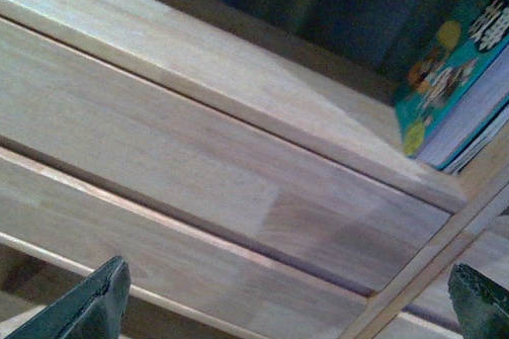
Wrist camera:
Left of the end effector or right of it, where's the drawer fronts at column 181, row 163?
Left.

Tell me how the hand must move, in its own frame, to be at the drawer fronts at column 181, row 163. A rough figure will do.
79 millimeters left, then 114 millimeters down, then 295 millimeters forward.

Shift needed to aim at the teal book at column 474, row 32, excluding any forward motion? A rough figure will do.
215 millimeters right, then 5 millimeters up.

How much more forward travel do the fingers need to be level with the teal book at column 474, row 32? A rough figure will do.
348 millimeters.

